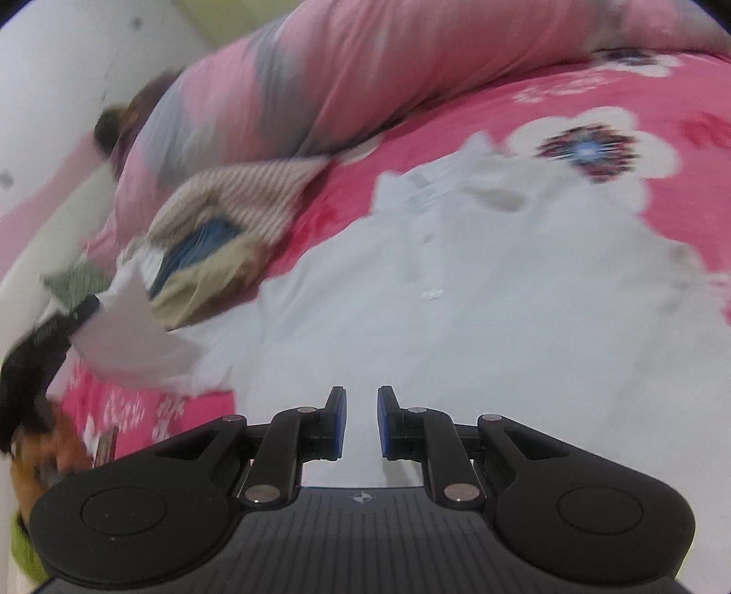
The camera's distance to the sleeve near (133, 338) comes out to 0.261 m.
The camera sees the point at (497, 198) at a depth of 0.297 m.
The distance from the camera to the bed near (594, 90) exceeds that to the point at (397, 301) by 0.053 m.
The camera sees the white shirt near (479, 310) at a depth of 0.248 m.
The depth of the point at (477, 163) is 0.347 m.
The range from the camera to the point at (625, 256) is 0.192 m.
